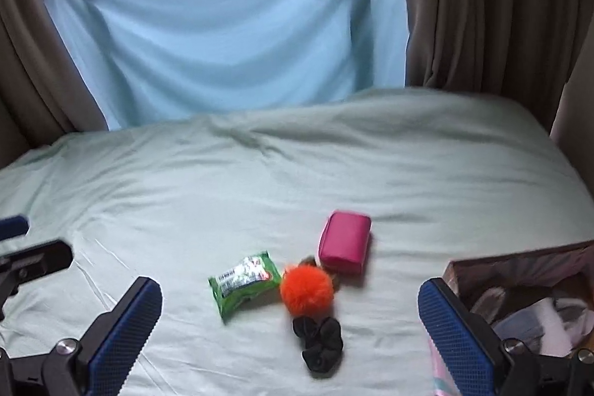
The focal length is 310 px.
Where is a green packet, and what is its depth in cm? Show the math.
Location: (255, 275)
Opposite edges: (235, 267), (252, 298)
Size in pixels = sqrt((252 - 235)^2 + (298 - 267)^2) = 35 px
True size ≈ 5.4 cm
Depth = focal length * true size / size in pixels = 310 * 5.4 / 35 = 47.8 cm
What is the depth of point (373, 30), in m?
0.854
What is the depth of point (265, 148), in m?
0.696
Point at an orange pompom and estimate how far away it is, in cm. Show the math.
Location: (307, 288)
Opposite edges: (279, 290), (333, 291)
Size in pixels = sqrt((333 - 279)^2 + (291 - 290)^2) = 54 px
True size ≈ 7.3 cm
Depth = focal length * true size / size in pixels = 310 * 7.3 / 54 = 41.9 cm
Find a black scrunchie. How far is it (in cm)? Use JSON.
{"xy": [321, 337], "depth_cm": 36.8}
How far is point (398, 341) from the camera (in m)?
0.367
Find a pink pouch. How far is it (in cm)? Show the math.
Location: (346, 235)
Opposite edges: (321, 237), (367, 247)
Size in pixels = sqrt((367 - 321)^2 + (247 - 237)^2) = 47 px
True size ≈ 7.2 cm
Depth = focal length * true size / size in pixels = 310 * 7.2 / 47 = 47.5 cm
